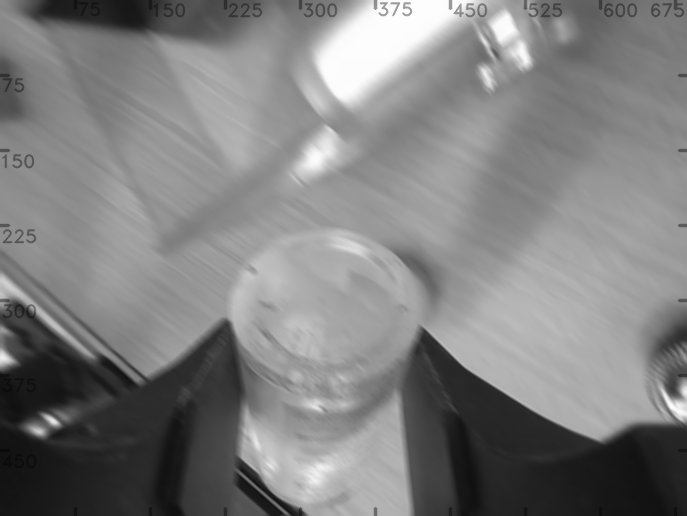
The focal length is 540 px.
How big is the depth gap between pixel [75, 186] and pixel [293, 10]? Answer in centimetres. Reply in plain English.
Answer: 13.2 centimetres.
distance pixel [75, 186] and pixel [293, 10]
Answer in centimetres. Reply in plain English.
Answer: 26.0 centimetres
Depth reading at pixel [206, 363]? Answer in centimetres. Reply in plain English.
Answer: Depth: 10.4 centimetres.
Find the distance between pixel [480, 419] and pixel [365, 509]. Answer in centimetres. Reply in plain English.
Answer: Somewhere around 37.4 centimetres.
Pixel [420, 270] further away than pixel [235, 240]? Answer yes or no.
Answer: no
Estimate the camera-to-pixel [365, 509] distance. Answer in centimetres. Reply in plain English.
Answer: I'd say 41.2 centimetres.
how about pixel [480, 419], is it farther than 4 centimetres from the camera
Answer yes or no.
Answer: yes
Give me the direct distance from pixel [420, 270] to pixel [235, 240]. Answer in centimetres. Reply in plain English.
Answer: approx 14.4 centimetres
